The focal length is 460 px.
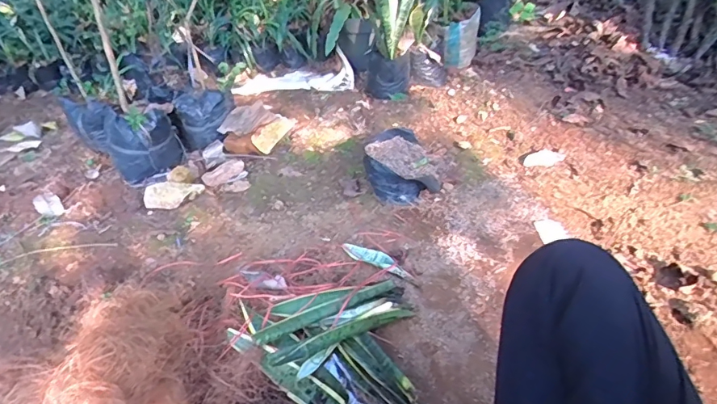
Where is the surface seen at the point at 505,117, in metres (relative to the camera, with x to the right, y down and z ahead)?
(0.428, -0.247, 1.340)

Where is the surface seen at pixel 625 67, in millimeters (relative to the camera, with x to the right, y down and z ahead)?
(817, -411, 1404)

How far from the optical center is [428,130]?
137.5 cm

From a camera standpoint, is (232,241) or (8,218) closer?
(232,241)

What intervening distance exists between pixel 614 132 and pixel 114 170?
141.6cm

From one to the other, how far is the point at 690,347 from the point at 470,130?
0.76m

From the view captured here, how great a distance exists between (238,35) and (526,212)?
46.46 inches

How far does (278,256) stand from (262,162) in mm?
386

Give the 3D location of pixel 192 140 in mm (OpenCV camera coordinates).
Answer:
(-492, -181, 1360)

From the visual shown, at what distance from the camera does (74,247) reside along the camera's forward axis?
1143 millimetres

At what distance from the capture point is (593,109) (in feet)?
4.30

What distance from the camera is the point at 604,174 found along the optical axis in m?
1.12

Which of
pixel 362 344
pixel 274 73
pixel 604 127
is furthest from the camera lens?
pixel 274 73

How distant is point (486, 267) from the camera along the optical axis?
966mm

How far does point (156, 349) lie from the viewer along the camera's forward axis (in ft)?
2.37

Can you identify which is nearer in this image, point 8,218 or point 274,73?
point 8,218

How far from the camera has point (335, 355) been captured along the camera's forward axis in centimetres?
81.5

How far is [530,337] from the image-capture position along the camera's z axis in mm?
473

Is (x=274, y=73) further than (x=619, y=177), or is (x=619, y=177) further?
(x=274, y=73)

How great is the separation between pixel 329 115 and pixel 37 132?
1006 mm

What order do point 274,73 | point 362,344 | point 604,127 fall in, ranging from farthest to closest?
1. point 274,73
2. point 604,127
3. point 362,344

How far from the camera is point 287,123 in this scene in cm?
135.1

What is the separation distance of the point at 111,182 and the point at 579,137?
4.310 ft
